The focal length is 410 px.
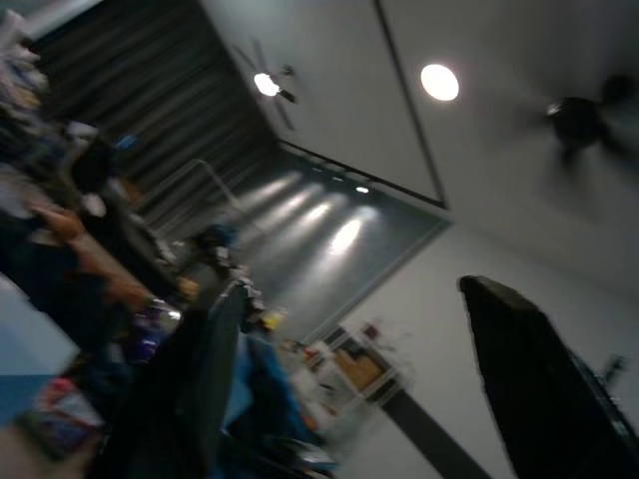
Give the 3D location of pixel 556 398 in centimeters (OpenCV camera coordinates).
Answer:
(3.9, 2.7, 6.8)

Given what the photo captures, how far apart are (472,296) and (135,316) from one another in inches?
23.28

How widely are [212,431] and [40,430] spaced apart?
0.373m

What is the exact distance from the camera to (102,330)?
0.451 m

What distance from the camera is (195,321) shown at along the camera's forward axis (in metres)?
0.077

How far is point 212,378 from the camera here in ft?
0.263

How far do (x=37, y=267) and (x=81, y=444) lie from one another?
197mm

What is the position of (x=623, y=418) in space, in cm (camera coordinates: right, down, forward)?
(4.6, 2.8, 6.3)

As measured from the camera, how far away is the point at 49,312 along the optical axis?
0.436 meters

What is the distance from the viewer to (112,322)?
460 mm

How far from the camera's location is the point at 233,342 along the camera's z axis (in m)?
0.097

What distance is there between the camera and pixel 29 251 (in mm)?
445

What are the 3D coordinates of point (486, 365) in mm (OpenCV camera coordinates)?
(37, 29, 92)

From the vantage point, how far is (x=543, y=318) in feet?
0.253

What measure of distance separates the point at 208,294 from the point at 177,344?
14mm

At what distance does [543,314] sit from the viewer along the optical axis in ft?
0.256
